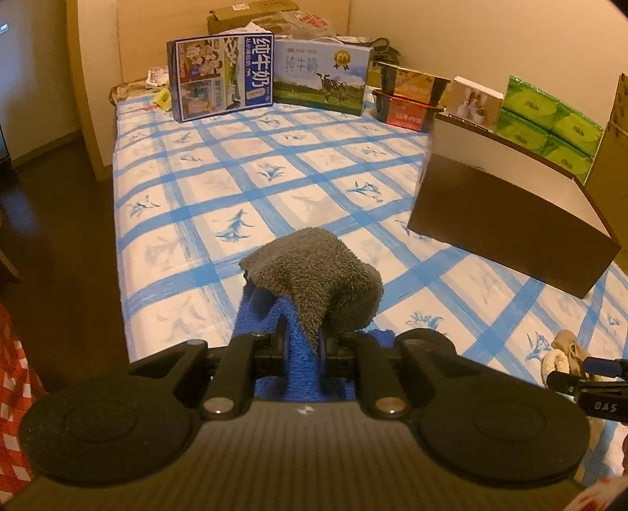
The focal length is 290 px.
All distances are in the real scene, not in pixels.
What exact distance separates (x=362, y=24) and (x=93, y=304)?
6.429ft

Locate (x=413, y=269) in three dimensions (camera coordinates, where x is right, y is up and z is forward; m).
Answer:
(0.130, -0.025, 0.334)

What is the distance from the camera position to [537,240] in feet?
0.99

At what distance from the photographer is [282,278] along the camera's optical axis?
0.15m

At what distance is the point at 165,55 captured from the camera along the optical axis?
1048 mm

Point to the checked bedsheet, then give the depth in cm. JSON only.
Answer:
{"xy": [204, 204], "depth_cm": 39.7}

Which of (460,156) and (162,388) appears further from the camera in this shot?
(460,156)

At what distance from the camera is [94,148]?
3.954 feet

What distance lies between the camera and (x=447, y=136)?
492mm

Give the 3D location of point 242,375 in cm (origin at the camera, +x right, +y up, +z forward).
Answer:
(-1.7, -3.4, 7.4)

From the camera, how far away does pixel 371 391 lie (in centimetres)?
6.6

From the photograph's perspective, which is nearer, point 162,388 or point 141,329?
point 162,388

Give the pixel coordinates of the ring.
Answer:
(554,364)

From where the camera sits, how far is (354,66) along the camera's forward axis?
2.213ft

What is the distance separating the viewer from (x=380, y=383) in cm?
6.9

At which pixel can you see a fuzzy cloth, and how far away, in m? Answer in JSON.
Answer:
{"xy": [314, 271], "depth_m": 0.142}

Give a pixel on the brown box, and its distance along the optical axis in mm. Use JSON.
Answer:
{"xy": [506, 219], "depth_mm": 311}

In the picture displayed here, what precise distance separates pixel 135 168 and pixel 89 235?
87.9 cm

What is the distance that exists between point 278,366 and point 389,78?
31.06 inches

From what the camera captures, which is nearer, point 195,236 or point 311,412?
point 311,412

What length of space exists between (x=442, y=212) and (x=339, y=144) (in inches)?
12.15
